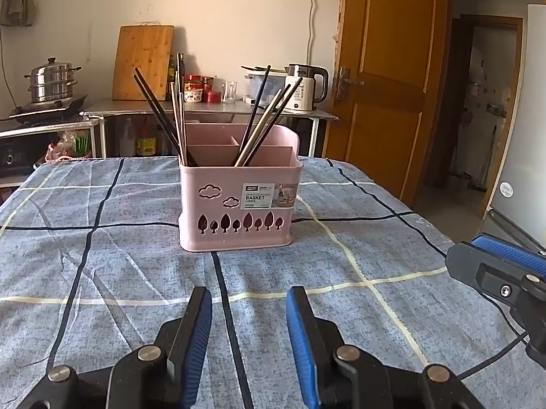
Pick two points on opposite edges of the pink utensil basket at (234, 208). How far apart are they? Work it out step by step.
Actual size ≈ 13.9 cm
Opposite edges: (181, 187), (297, 190)
Size in pixels = √((297 − 181)² + (190 − 187)²) = 116 px
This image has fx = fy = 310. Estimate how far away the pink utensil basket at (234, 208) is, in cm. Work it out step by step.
Depth = focal length × actual size / size in pixels = 310 × 13.9 / 116 = 37.1 cm
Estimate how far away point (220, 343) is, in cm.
25.0
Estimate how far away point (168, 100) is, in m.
1.55
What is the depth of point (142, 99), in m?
1.50
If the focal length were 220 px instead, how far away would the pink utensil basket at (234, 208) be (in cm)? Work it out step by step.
Depth = focal length × actual size / size in pixels = 220 × 13.9 / 116 = 26.4 cm
